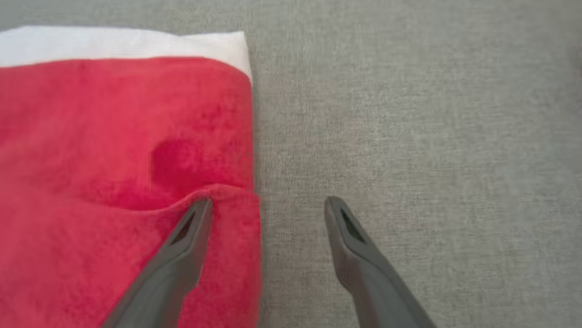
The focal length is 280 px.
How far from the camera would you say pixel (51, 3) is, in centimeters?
It's about 19.3 cm away.
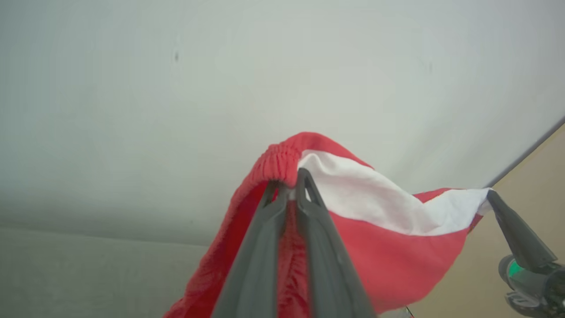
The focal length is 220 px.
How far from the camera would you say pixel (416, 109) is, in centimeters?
It's about 52.9 cm away.
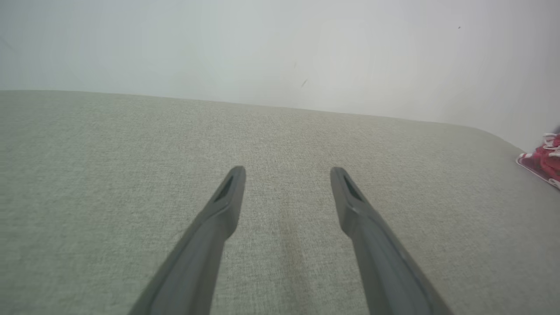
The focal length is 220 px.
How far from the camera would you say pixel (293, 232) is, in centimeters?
It's about 14.8 cm away.
